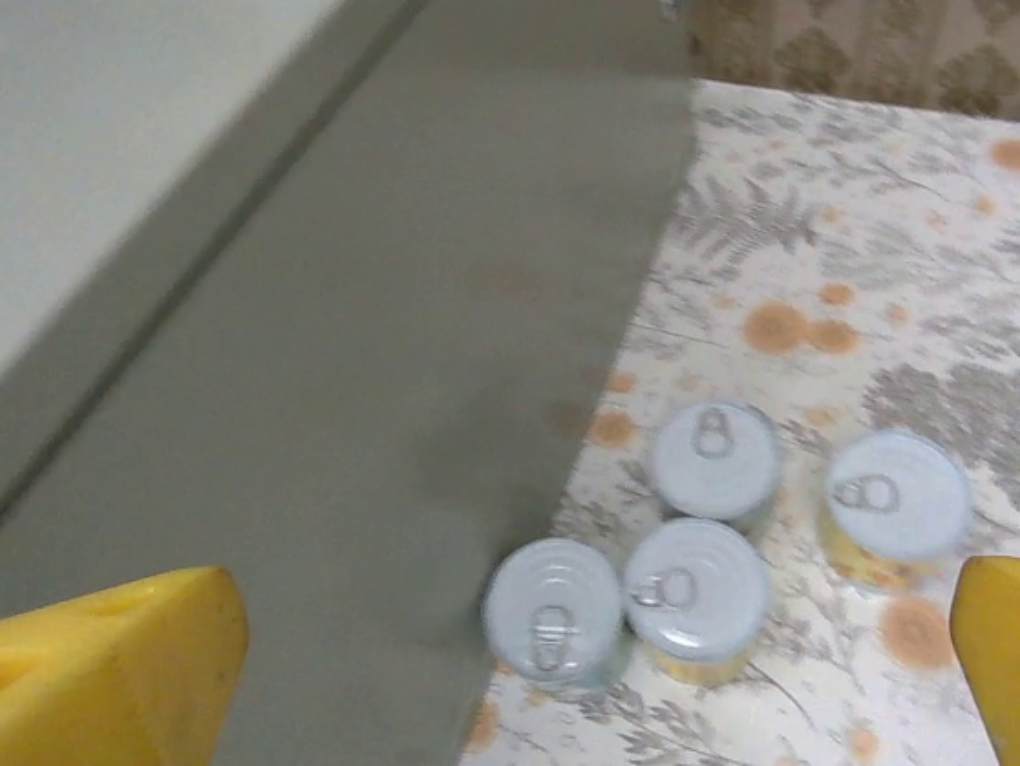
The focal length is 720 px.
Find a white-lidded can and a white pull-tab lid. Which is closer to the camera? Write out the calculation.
White-lidded can: at (554, 624), depth ≈ 37.2 cm
White pull-tab lid: at (717, 456), depth ≈ 41.5 cm
Depths: 37.2 < 41.5
Closer to the camera: white-lidded can
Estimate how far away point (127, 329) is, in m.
0.162
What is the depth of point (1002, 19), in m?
0.567
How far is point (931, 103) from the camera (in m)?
0.647
